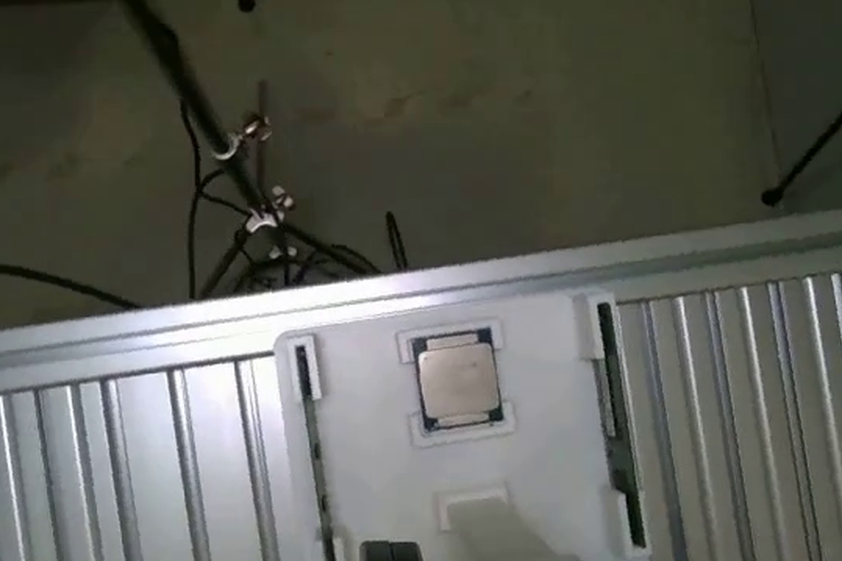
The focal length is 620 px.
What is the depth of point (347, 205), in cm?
123.3
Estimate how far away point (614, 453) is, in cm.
34.5
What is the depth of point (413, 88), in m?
1.257
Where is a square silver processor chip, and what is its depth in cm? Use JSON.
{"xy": [456, 366], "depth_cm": 34.0}
